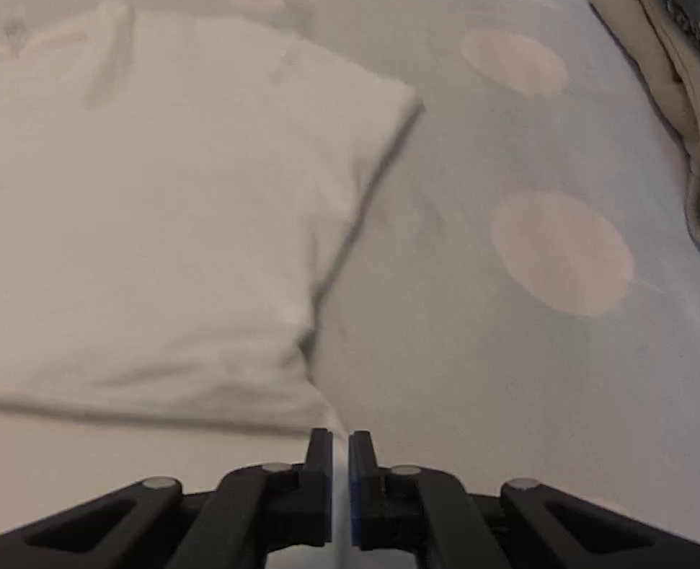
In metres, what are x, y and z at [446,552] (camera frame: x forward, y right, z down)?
(0.066, 0.013, 0.036)

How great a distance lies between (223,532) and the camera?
72 millimetres

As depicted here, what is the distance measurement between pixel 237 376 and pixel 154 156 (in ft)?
0.441

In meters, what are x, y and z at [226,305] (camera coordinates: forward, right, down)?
(0.219, -0.051, 0.008)

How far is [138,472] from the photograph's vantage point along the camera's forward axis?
18.3 cm

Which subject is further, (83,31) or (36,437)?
(83,31)

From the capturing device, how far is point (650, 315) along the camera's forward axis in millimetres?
229

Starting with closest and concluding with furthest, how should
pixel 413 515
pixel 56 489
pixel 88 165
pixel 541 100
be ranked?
pixel 413 515, pixel 56 489, pixel 88 165, pixel 541 100

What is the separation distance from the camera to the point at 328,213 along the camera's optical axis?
244 millimetres

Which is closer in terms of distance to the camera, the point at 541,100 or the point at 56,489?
the point at 56,489

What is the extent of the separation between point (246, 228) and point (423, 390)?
10.5 centimetres

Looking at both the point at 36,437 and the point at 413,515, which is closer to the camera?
the point at 413,515

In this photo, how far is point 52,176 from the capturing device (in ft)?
0.838

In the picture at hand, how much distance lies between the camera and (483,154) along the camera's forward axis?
0.275 meters

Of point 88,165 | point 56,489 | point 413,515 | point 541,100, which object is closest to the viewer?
point 413,515

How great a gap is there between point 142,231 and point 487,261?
159mm

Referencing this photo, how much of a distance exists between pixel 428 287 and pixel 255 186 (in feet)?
0.311

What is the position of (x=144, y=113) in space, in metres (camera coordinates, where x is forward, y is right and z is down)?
(0.281, -0.116, -0.098)

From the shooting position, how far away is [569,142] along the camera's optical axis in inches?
11.25

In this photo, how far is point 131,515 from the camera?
0.242 ft

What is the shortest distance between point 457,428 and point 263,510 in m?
0.127

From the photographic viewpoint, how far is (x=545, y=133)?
0.944 feet

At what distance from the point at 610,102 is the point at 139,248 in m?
0.294
